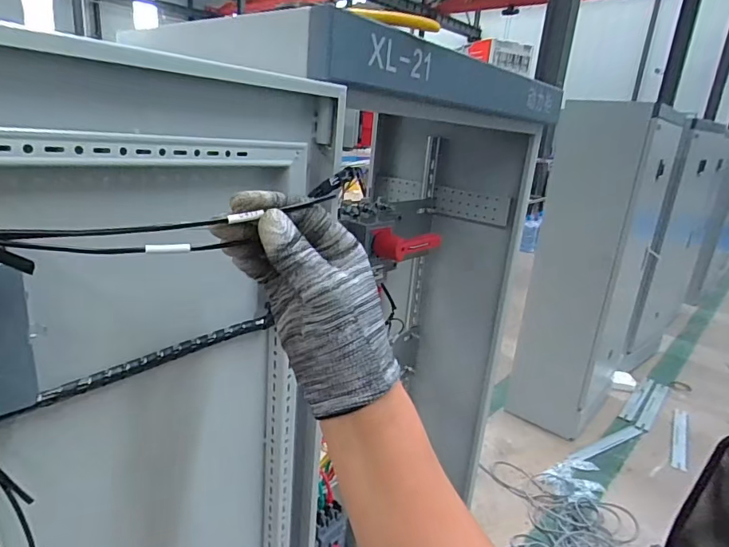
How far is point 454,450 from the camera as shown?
3.445 ft

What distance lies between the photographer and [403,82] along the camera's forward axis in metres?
0.49

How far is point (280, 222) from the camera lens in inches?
10.40

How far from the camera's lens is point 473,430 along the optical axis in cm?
101.1

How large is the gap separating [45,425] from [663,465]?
8.348 feet

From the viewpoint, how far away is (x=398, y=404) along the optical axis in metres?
0.28

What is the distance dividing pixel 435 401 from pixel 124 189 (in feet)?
2.95

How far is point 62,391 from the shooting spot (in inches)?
12.22

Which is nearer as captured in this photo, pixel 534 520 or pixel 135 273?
pixel 135 273

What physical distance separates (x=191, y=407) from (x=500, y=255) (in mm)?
675

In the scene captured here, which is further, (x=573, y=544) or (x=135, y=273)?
(x=573, y=544)

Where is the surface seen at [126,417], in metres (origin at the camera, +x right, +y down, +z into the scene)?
(-0.184, 0.111, 0.360)

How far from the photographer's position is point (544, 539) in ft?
5.80

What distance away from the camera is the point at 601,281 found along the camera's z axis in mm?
2001

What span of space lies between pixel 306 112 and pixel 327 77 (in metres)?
0.04

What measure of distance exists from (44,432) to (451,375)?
839 millimetres

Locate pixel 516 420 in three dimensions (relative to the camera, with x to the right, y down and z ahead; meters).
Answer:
(0.815, 0.789, 2.500)

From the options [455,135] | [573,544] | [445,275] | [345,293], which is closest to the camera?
[345,293]

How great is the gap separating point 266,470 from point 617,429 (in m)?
2.48

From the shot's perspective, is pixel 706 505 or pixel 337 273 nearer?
pixel 337 273

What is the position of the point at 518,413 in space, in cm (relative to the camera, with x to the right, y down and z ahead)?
(88.8, 80.9, 269.6)

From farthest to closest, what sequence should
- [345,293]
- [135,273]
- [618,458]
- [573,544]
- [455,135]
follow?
[618,458]
[573,544]
[455,135]
[135,273]
[345,293]

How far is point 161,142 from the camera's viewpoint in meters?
0.31
